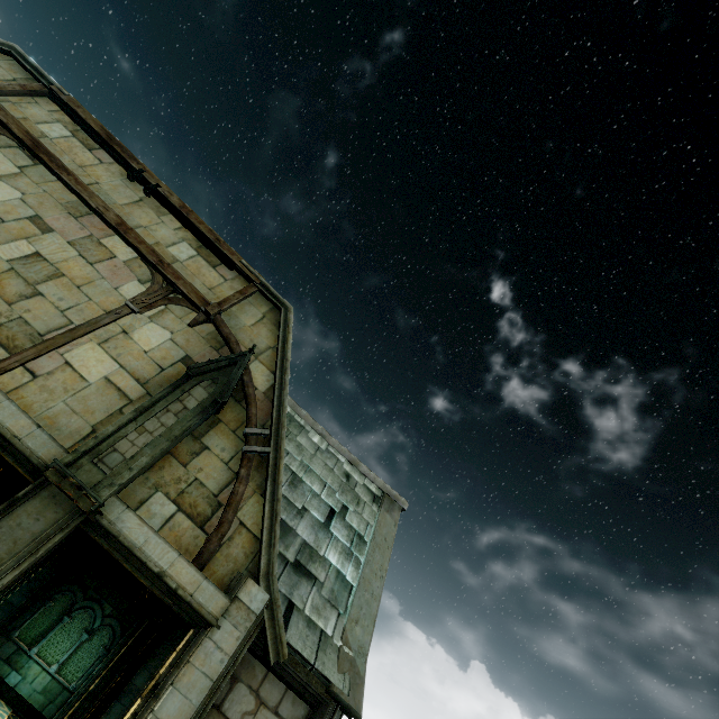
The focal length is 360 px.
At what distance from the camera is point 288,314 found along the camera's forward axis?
9898 millimetres

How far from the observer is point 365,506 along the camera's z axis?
10289 mm

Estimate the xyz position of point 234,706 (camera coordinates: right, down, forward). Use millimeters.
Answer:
(-2014, 5573, 5781)

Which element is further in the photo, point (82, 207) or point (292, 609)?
point (82, 207)

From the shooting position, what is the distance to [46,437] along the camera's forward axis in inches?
231

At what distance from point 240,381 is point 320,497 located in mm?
3679

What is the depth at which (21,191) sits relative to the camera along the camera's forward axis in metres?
8.02

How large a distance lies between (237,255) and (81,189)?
12.2 feet

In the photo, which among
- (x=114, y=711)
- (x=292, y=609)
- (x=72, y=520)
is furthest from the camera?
(x=114, y=711)

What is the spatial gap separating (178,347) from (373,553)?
6.96 m

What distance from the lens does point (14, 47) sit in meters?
9.73

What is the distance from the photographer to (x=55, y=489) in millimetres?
5371

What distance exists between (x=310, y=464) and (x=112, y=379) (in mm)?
5180

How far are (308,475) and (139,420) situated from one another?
4517 millimetres

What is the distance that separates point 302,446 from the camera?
10.2 m

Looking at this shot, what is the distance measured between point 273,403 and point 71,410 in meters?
3.72

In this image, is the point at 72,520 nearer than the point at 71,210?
Yes

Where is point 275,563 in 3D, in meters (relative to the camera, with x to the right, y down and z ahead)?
(-1.55, 3.78, 6.66)

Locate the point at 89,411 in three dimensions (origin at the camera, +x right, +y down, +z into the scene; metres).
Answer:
(-4.94, 0.95, 6.57)

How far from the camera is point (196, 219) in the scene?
32.6 ft

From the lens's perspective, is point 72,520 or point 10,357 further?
point 10,357

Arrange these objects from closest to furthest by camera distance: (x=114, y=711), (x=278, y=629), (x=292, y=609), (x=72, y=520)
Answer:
(x=72, y=520) < (x=278, y=629) < (x=292, y=609) < (x=114, y=711)

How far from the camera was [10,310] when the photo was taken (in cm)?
674
